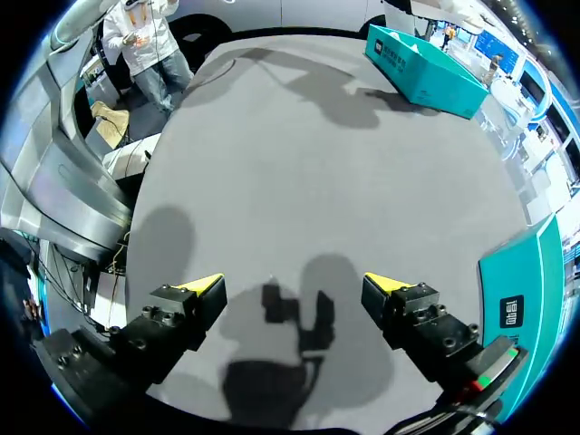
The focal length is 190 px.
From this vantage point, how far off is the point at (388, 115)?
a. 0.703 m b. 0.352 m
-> b. 0.352 m
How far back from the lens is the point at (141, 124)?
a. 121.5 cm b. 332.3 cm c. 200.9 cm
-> a. 121.5 cm
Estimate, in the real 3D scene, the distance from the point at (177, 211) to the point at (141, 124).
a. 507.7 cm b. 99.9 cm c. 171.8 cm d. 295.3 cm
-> c. 171.8 cm
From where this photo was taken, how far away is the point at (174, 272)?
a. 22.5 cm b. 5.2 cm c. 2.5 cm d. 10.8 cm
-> a. 22.5 cm
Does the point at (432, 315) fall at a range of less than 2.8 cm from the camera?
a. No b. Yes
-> a. No
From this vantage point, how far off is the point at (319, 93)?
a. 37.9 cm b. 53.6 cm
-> a. 37.9 cm
